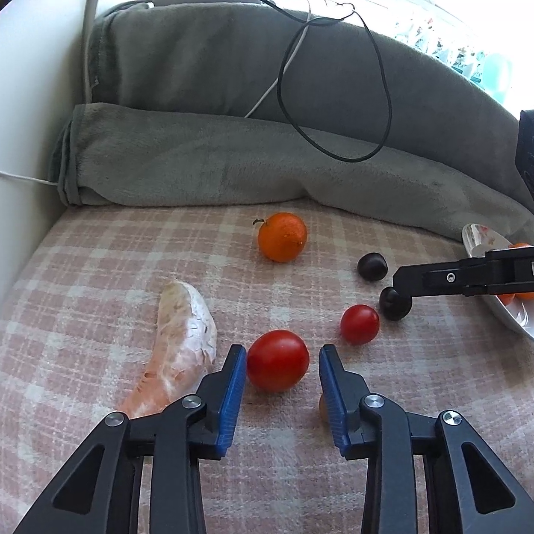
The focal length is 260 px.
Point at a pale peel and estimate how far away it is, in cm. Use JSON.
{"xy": [181, 343], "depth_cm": 11.6}
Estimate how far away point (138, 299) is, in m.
0.151
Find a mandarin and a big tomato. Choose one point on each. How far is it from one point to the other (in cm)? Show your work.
Mandarin: at (282, 236), depth ≈ 17.7 cm
Big tomato: at (278, 360), depth ≈ 12.0 cm
Difference across the image ≈ 6.8 cm
Depth difference = 17.7 - 12.0 = 5.7 cm
Straight-line distance = √(difference across the image² + depth difference²) = √(6.8² + 5.7²) = 8.9 cm
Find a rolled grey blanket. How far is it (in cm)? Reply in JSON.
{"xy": [224, 166], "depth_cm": 21.1}
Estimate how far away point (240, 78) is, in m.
0.195
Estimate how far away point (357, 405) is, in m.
0.077
